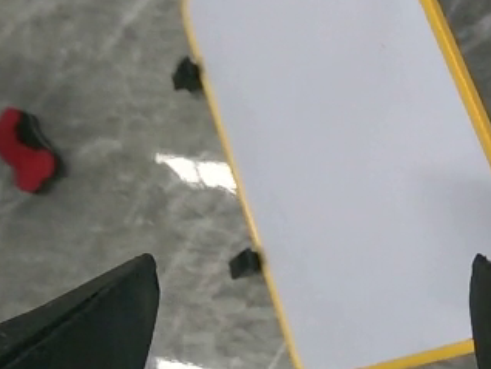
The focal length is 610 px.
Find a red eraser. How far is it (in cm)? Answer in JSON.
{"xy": [16, 136], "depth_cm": 47.8}
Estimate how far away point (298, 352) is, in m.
0.397
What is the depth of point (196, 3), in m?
0.433
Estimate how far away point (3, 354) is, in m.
0.087
